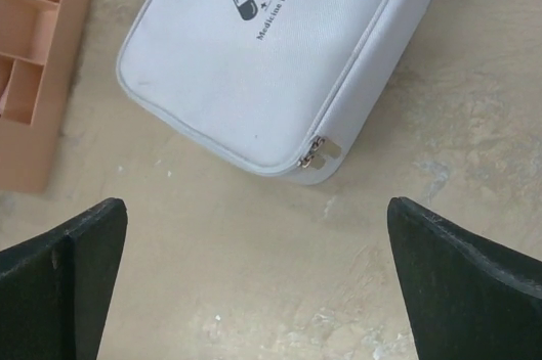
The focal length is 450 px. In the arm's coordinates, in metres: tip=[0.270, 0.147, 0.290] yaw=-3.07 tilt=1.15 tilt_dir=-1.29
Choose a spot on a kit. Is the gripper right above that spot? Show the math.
Kit: at (276, 25)
Going straight down, the gripper lands at: (388, 235)
Gap right in the image: about -0.068 m
Gap up in the image: about 0.174 m
Image right, in the arm's axes = (cos(yaw), sin(yaw)) = (cos(-3.07), sin(-3.07)) = (-0.997, -0.072)
Image up, in the arm's axes = (-sin(yaw), cos(yaw)) = (0.072, -0.997)
Move = gap right * image right + gap up * image up = -0.068 * (-0.997, -0.072) + 0.174 * (0.072, -0.997) = (0.080, -0.169) m
Target = tip + move = (0.270, 0.147) + (0.080, -0.169) = (0.350, -0.022) m
Distance to move = sqrt(0.080^2 + (-0.169)^2) = 0.187 m
Lined up (within 0.02 m)? 0.187 >= 0.02, so no
